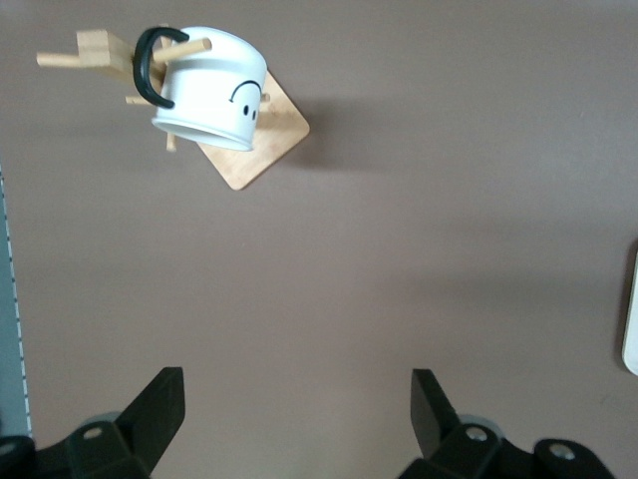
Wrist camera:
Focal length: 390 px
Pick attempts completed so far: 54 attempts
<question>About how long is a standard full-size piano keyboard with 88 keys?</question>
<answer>A standard 88-key piano keyboard is about 1.2 metres long.</answer>
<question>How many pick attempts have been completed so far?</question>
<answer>So far, 54 attempts have been completed.</answer>
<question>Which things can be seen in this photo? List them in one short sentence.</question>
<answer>There is a white mug, a wooden mug stand, two black gripper fingers, a blue-grey item at the left edge and part of a white object at the right edge.</answer>
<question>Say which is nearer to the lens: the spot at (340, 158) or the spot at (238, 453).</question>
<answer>spot at (340, 158)</answer>
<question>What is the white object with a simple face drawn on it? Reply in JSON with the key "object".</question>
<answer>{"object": "mug"}</answer>
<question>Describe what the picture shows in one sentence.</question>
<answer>A white mug with a black handle and a drawn face hangs upside down on a wooden stand on a plain greyish-brown surface, with black gripper fingers at the bottom of the view.</answer>
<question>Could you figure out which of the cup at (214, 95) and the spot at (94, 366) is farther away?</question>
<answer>spot at (94, 366)</answer>
